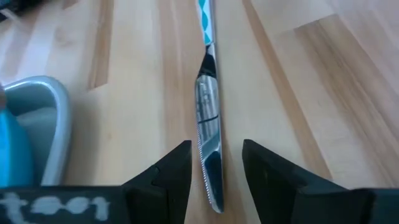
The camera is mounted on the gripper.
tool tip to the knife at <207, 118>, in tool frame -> left 0.006 metres, then up 0.010 metres, then forward 0.019 metres
